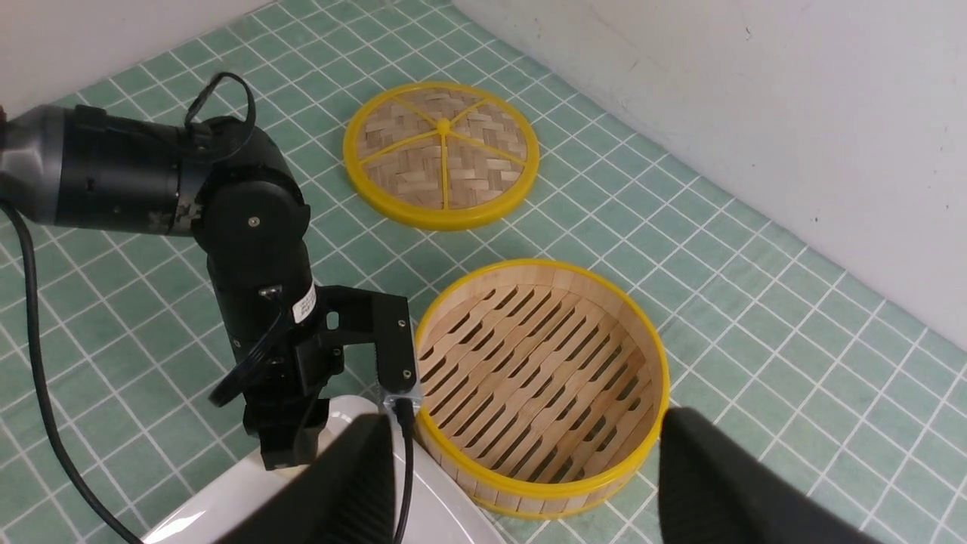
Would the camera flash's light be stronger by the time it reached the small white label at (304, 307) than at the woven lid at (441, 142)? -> yes
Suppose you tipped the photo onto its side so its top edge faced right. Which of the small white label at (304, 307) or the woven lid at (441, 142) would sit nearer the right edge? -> the woven lid
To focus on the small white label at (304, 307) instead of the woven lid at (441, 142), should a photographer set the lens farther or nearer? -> nearer
